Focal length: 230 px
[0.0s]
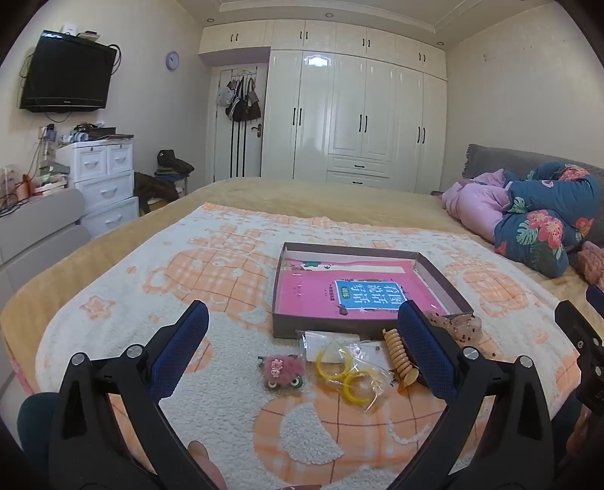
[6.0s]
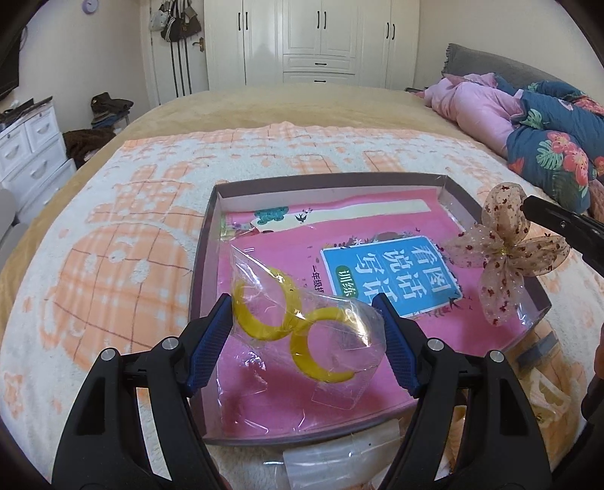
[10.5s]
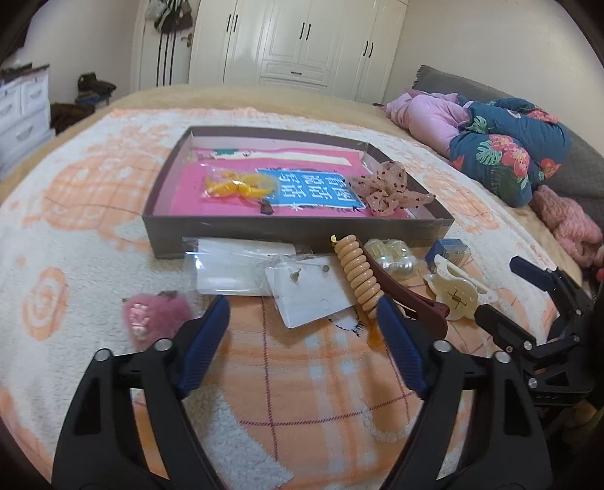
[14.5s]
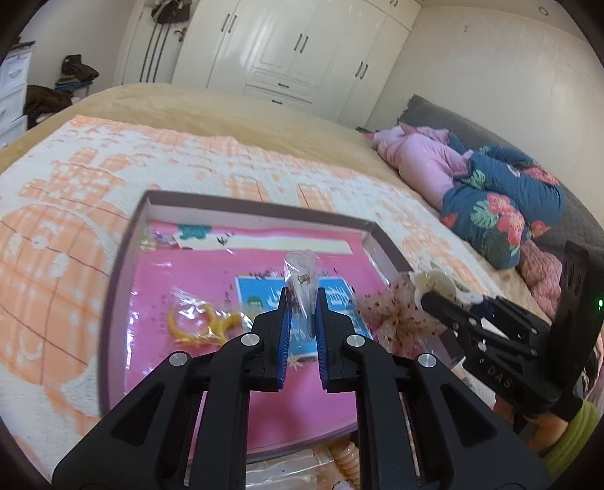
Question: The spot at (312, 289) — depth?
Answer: 4.6 inches

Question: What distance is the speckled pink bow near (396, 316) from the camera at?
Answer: 8.4 inches

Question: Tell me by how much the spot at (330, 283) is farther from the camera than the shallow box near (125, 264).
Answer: 4.2 inches

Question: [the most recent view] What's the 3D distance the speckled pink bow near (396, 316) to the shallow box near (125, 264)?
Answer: 9.8 inches

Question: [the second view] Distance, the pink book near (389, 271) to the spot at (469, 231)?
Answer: 3.1 inches

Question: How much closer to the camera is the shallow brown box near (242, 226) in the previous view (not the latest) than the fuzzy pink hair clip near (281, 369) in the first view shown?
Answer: 1.6 inches

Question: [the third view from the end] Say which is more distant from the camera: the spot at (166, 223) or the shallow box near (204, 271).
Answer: the spot at (166, 223)

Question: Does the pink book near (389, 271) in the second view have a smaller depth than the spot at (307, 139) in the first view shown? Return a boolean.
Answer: true

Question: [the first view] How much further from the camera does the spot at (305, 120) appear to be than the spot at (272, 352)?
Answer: 88.6 inches

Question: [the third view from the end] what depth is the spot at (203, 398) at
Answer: 3.9 inches

